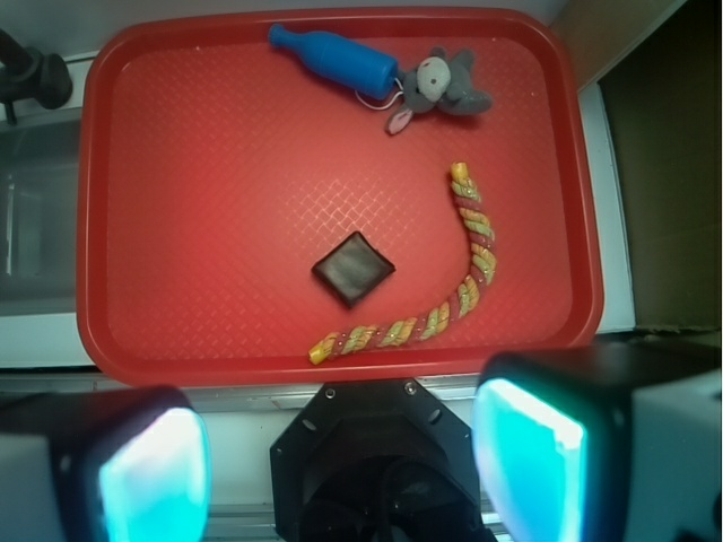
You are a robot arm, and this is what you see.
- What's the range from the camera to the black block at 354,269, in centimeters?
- 26.5 centimeters
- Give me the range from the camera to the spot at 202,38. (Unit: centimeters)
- 29.3 centimeters
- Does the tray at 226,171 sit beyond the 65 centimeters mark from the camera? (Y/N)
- N
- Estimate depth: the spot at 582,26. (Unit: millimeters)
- 273 millimeters
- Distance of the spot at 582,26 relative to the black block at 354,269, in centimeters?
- 26.8 centimeters
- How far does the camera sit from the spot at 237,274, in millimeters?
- 283 millimeters
